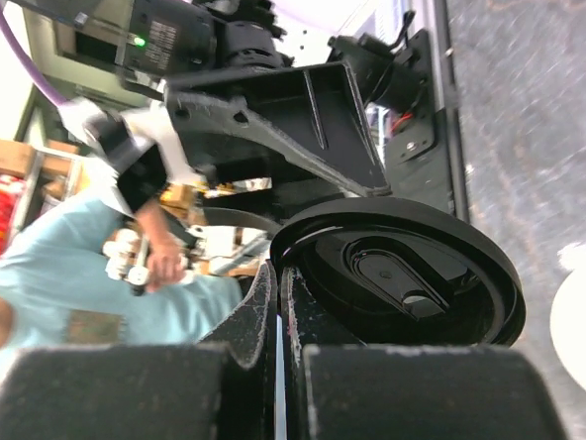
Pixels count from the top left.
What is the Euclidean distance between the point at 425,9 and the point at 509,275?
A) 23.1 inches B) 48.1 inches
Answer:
A) 23.1 inches
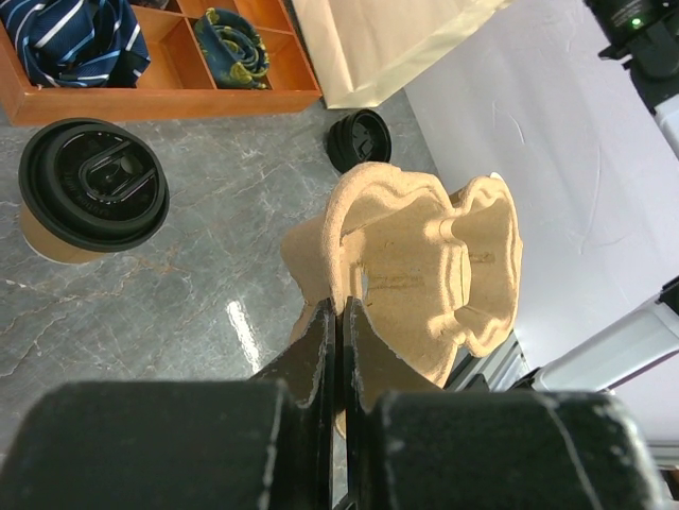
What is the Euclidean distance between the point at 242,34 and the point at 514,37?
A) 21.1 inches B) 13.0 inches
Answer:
A) 21.1 inches
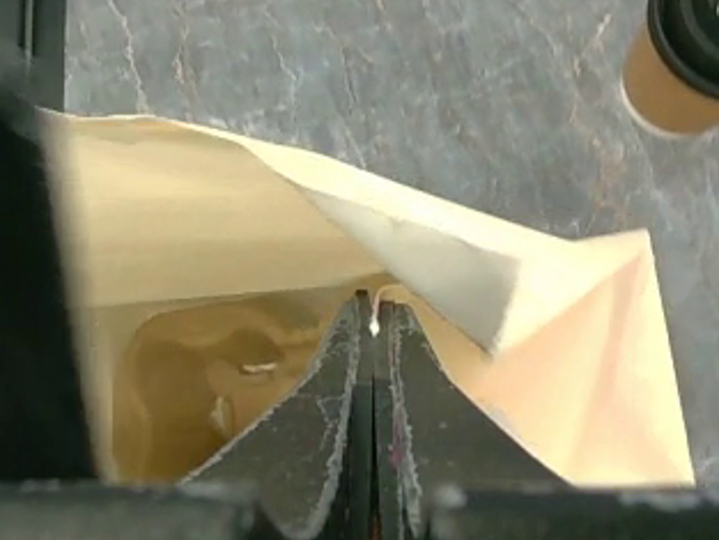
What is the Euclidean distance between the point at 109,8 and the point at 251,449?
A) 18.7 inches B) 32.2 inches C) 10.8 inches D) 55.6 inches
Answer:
A) 18.7 inches
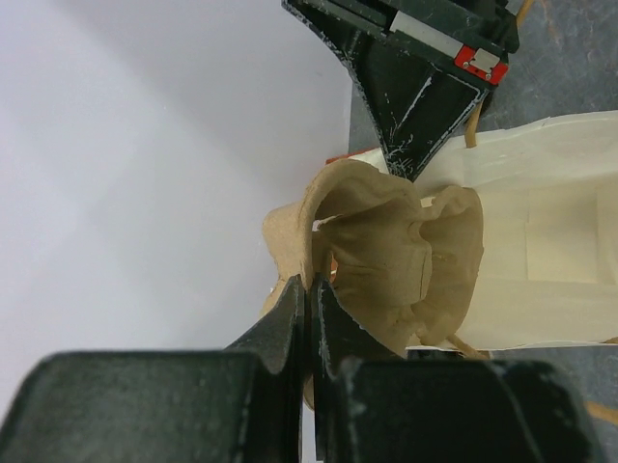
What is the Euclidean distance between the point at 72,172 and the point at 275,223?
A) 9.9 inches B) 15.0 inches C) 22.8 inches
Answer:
C) 22.8 inches
